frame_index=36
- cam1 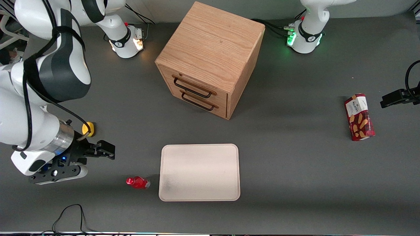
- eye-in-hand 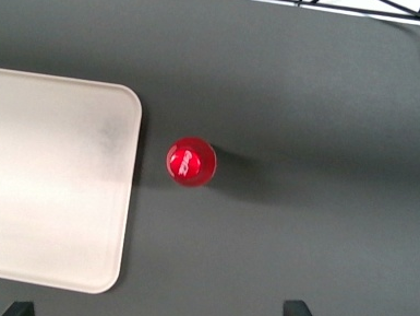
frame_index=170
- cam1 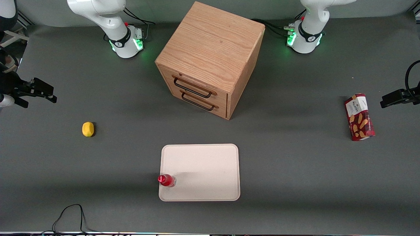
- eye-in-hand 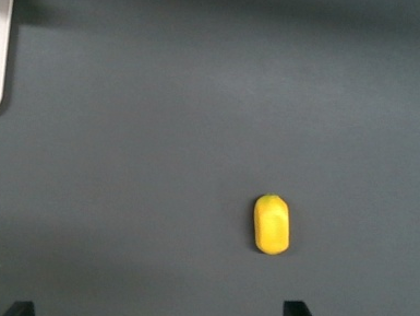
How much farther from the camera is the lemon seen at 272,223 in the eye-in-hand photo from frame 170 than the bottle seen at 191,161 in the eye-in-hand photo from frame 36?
196 mm
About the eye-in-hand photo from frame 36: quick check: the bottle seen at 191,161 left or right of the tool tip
Right
